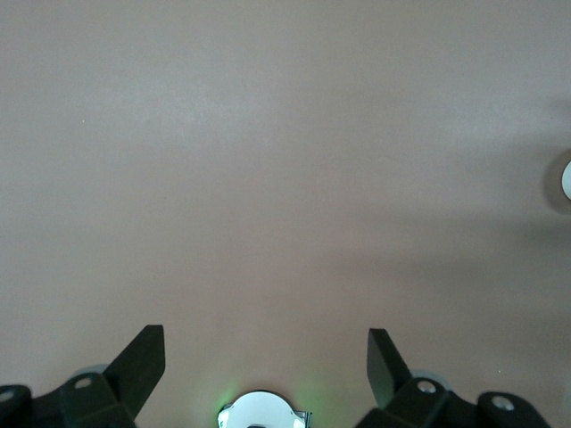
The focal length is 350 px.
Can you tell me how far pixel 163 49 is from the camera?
62.0 centimetres

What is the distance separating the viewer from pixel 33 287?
71.7 cm

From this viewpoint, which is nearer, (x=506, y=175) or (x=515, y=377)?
(x=506, y=175)

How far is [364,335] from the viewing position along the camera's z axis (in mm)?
703

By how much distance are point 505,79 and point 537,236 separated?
0.30 m

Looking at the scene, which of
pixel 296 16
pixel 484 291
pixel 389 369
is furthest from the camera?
pixel 484 291

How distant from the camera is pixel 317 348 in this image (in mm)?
713

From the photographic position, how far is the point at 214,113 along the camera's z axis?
25.06 inches

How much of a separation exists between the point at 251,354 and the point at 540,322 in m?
0.58

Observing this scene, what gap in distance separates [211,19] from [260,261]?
452 mm

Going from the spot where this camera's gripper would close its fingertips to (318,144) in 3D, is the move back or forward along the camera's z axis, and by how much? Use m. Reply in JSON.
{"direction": "forward", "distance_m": 0.473}

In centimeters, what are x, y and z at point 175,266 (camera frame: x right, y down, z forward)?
(-22.7, 9.7, 69.5)

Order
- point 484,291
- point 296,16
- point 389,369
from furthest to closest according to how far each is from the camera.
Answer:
point 484,291 → point 296,16 → point 389,369

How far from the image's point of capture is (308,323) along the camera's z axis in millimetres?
704

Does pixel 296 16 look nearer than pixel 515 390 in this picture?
Yes

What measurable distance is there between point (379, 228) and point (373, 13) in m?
0.38

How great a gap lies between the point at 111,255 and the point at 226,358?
1.043ft

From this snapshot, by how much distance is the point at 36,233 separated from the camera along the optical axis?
0.69 meters

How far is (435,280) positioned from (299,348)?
307 mm

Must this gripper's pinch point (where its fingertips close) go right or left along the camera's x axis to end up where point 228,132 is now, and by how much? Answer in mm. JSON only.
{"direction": "left", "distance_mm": 100}

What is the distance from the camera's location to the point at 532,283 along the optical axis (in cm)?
66.6

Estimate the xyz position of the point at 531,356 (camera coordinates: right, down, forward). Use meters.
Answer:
(0.490, 0.279, 0.692)

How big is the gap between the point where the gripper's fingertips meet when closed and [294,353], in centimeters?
59.6

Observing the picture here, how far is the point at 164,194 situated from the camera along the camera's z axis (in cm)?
66.9

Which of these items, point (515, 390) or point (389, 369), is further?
point (515, 390)

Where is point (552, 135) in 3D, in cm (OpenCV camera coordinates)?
(47.5, -14.9, 61.6)

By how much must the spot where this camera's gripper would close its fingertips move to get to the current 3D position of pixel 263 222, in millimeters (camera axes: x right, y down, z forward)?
(-37, -53, 506)
